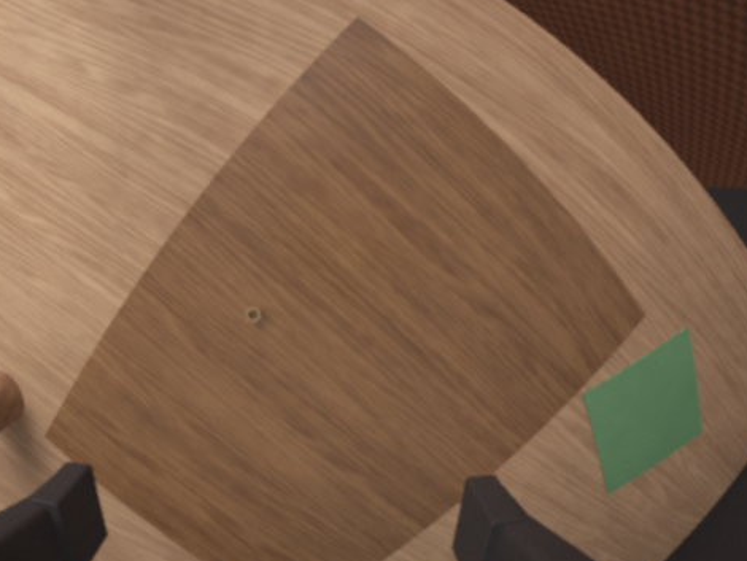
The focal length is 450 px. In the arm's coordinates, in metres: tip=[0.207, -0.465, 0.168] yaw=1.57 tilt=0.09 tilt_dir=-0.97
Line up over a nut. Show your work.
Nut: at (250, 317)
Going straight down, the gripper lands at: (319, 331)
Offset right in the image ≈ -0.044 m
Offset up in the image ≈ 0.010 m
Image right, in the arm's axes = (cos(yaw), sin(yaw)) = (cos(1.57), sin(1.57)) = (0.001, 1.000)
Image up, in the arm's axes = (-sin(yaw), cos(yaw)) = (-1.000, 0.001)
Move = offset right × image right + offset up × image up = -0.044 × (0.001, 1.000) + 0.010 × (-1.000, 0.001) = (-0.010, -0.044) m
Target = tip + move = (0.207, -0.465) + (-0.010, -0.044) = (0.197, -0.509) m
Distance to move = √((-0.010)² + (-0.044)²) = 0.045 m
Already lined up (within 0.02 m)? 0.045 ≥ 0.02, so no
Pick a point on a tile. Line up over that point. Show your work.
Tile: at (646, 412)
Going straight down, the gripper lands at: (319, 331)
Offset right in the image ≈ 0.262 m
Offset up in the image ≈ -0.056 m
Image right, in the arm's axes = (cos(yaw), sin(yaw)) = (cos(1.57), sin(1.57)) = (0.001, 1.000)
Image up, in the arm's axes = (-sin(yaw), cos(yaw)) = (-1.000, 0.001)
Move = offset right × image right + offset up × image up = 0.262 × (0.001, 1.000) + (-0.056) × (-1.000, 0.001) = (0.056, 0.262) m
Target = tip + move = (0.207, -0.465) + (0.056, 0.262) = (0.263, -0.203) m
Distance to move = √(0.056² + 0.262²) = 0.268 m
Already lined up (within 0.02 m)? 0.268 ≥ 0.02, so no
